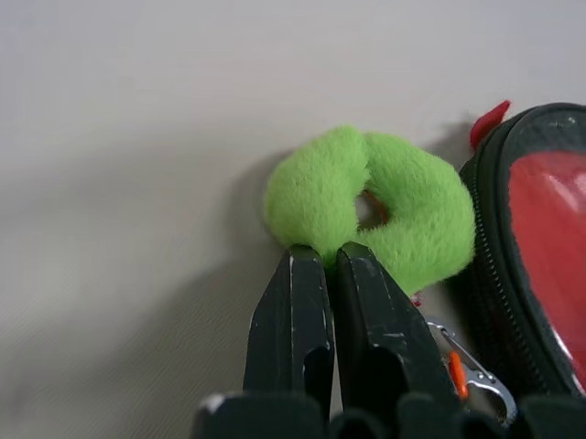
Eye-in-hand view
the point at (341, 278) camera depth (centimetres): 7.5
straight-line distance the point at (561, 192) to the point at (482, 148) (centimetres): 4.2
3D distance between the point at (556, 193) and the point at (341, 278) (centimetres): 11.7
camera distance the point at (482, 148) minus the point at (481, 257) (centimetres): 2.3
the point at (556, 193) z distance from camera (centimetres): 14.0
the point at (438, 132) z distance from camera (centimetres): 15.7
